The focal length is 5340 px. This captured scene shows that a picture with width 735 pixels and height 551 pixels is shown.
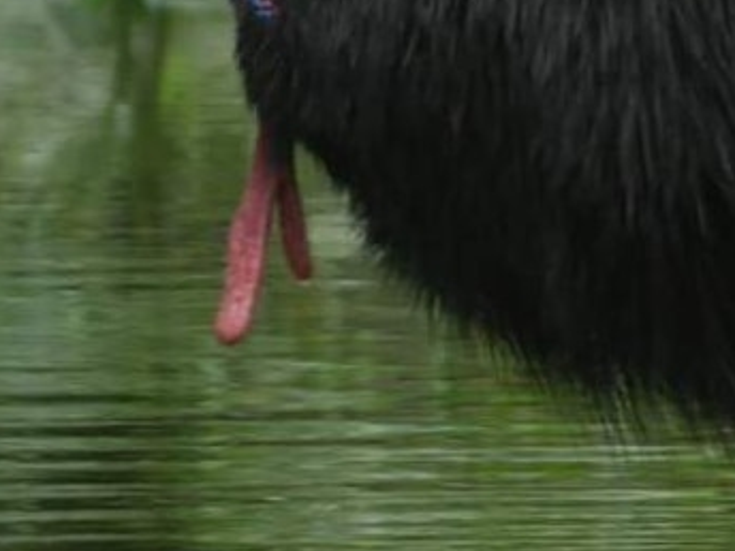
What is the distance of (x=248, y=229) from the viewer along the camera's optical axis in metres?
5.72

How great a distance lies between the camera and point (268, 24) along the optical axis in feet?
18.0

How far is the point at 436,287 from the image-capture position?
5450 mm

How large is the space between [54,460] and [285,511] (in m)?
0.54

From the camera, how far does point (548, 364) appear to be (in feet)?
17.8

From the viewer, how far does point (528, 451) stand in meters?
7.92

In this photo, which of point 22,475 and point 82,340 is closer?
point 22,475

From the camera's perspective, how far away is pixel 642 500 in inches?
296

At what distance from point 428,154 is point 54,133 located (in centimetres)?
720

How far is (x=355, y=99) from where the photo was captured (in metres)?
5.38

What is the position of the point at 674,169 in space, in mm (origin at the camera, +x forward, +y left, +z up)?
(5149, -296, 102)

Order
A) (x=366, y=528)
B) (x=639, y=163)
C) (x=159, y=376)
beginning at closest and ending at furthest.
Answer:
(x=639, y=163) < (x=366, y=528) < (x=159, y=376)

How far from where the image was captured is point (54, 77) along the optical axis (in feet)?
45.9

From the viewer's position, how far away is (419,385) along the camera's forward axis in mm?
8614

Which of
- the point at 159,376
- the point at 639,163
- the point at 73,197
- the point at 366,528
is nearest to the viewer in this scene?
the point at 639,163

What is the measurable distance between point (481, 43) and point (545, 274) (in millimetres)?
237

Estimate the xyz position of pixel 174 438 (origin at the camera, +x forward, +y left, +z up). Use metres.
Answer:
(7.95, 0.29, -0.24)

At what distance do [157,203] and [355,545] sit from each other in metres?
4.11

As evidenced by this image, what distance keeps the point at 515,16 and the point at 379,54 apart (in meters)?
0.17

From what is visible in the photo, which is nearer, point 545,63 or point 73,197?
point 545,63

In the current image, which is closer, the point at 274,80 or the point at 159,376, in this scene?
the point at 274,80

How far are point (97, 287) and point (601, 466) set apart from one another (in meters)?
2.24

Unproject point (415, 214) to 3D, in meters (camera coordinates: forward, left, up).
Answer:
(5.41, -0.05, 0.06)
